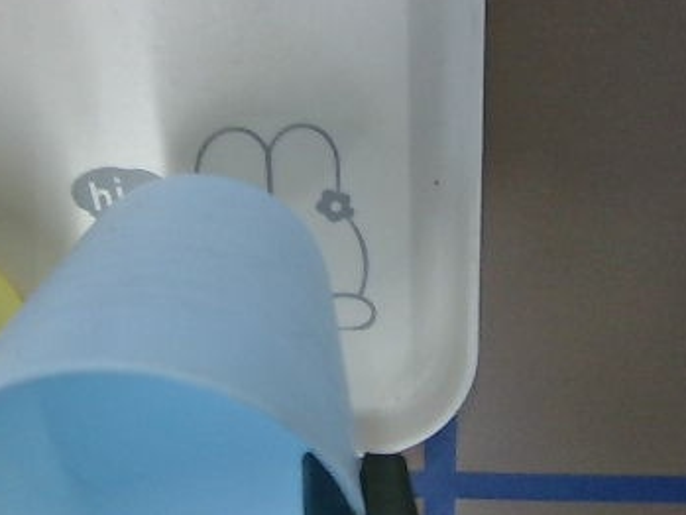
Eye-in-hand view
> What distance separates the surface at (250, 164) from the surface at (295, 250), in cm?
About 8.9 centimetres
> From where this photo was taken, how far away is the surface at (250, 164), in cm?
About 27.2 centimetres
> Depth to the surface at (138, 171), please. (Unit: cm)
About 27.2 centimetres
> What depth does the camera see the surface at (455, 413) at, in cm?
About 30.2 centimetres
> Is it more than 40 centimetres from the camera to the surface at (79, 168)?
No
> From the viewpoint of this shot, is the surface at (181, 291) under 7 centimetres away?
No
